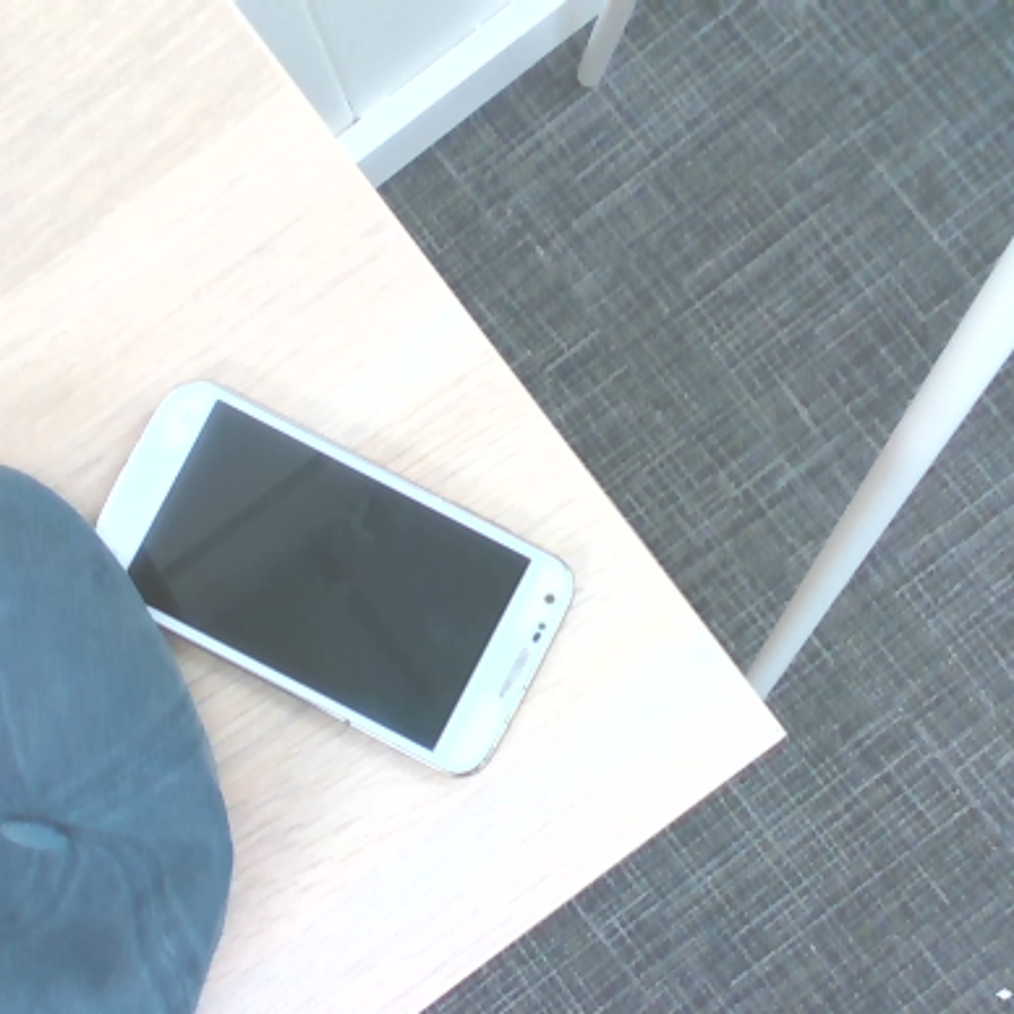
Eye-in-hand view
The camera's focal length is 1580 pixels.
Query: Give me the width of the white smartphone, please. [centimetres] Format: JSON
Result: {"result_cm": 6.6}
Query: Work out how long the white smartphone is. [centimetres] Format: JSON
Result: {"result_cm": 12.7}
